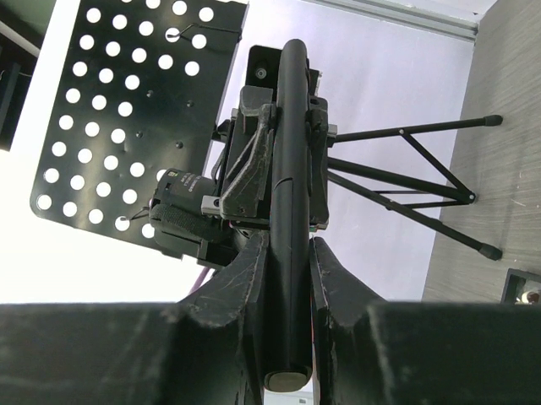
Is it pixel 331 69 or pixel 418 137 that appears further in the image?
pixel 331 69

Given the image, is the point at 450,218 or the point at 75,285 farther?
the point at 75,285

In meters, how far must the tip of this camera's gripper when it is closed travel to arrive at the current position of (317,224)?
0.070

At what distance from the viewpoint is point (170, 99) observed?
0.567m

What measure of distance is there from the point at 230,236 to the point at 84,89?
0.410 metres

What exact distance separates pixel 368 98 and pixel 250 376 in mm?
810

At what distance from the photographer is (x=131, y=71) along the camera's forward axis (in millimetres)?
577

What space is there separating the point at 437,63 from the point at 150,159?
2.124ft

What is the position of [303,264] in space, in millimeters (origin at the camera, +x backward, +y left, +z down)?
(-114, -11, 19)

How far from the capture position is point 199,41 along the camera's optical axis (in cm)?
56.2

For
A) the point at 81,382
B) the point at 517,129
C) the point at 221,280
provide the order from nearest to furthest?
the point at 81,382, the point at 221,280, the point at 517,129

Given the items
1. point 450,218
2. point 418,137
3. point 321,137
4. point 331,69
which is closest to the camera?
point 321,137

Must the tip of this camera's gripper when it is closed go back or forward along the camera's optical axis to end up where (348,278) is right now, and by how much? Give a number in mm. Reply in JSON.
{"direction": "back", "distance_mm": 55}

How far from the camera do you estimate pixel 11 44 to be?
2646mm

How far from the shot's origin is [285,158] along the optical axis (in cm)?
13.7

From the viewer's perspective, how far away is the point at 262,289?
93 mm

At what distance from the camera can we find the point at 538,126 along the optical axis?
0.450 m

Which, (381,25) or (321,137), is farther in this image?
(381,25)

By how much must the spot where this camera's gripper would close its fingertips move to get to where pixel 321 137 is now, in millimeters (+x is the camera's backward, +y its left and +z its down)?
(-9, -14, -46)

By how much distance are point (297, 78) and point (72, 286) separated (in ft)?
2.552

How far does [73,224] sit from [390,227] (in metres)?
0.604

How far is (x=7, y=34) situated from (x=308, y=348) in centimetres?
324.2

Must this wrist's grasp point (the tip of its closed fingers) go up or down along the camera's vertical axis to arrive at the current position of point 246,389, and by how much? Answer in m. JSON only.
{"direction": "down", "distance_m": 0.018}

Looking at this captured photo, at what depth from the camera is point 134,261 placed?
30.28 inches

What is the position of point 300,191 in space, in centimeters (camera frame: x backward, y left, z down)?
(-12.8, -1.1, -0.4)

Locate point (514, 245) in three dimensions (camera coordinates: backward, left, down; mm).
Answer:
(-446, -315, 55)

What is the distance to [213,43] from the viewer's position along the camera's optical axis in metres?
0.558
